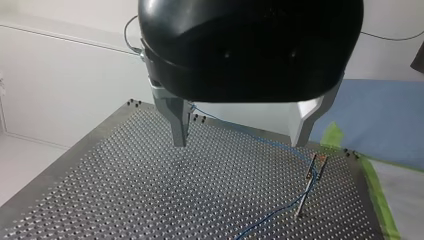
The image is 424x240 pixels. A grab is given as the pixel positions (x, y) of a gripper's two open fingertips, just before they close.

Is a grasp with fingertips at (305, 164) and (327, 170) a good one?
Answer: Yes

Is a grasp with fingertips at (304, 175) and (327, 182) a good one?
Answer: No

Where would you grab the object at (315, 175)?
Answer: [[303, 162], [329, 169]]

